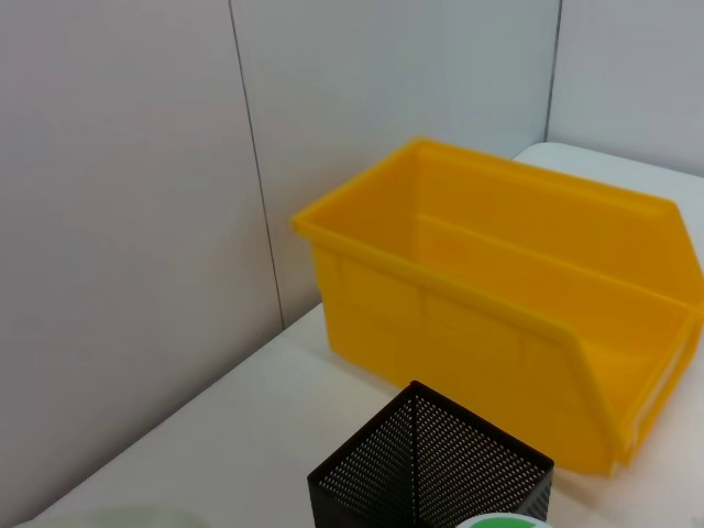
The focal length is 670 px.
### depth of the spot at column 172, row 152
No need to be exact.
40 cm from the camera.

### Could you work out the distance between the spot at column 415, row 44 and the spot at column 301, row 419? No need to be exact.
Close to 30 cm.

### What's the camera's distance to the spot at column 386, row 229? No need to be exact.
About 49 cm from the camera.

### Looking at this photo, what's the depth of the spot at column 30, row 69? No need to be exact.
That's 32 cm.

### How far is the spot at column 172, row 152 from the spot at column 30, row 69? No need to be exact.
Just about 9 cm.

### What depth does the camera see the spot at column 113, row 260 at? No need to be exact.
That's 39 cm.

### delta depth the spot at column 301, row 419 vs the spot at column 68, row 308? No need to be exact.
It's 6 cm deeper.

